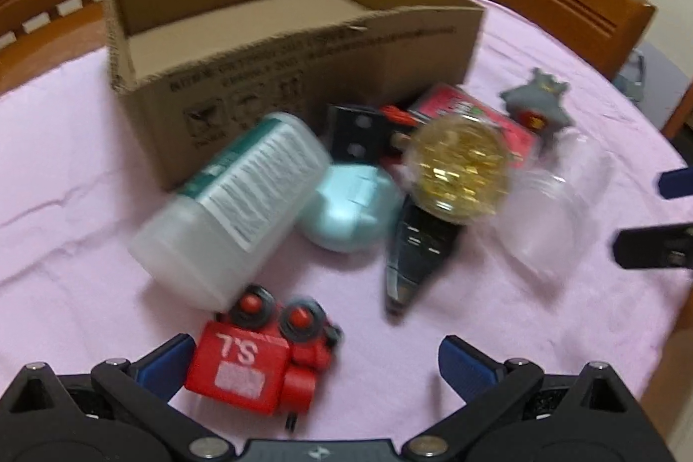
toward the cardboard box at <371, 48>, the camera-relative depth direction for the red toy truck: farther
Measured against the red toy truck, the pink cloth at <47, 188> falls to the left in the image.
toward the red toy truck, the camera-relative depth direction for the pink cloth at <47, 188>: closer
